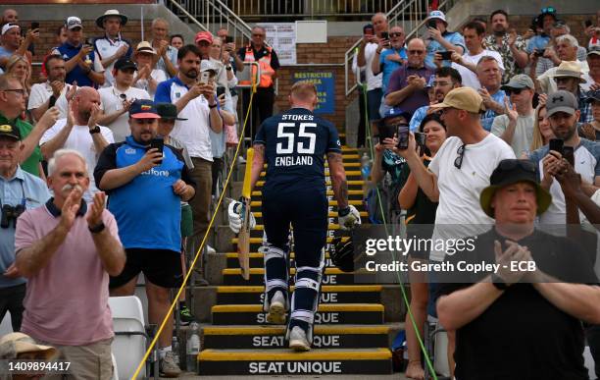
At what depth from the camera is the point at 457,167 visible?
7.01 m

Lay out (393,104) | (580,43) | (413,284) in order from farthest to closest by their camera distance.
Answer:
1. (580,43)
2. (393,104)
3. (413,284)

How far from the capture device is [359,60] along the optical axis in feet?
53.1

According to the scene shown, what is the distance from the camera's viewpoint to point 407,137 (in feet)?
23.8

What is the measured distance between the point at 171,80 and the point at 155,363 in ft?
13.2

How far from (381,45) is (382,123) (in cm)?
253

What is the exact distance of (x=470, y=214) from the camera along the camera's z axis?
6992 millimetres

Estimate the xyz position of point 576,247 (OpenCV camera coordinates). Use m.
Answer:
(1.19, 0.25, 4.65)

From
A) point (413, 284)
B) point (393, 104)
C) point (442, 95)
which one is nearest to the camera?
point (413, 284)

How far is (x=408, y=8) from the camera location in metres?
20.2

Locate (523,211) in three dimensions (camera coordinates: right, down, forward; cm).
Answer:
(95, 9, 464)

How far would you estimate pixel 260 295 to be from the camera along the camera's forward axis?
34.1ft

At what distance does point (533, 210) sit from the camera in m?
4.66

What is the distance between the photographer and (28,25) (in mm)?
18828

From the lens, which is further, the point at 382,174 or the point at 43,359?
the point at 382,174

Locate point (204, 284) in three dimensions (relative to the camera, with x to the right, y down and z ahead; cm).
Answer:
(-94, 93, 1066)

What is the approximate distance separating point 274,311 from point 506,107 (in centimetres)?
260

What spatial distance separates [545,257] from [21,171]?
13.8ft

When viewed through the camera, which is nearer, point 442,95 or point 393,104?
point 442,95

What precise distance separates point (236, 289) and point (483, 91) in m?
2.98

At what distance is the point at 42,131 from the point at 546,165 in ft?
12.6

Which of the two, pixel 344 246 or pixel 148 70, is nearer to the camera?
pixel 344 246

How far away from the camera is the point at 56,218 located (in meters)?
6.14
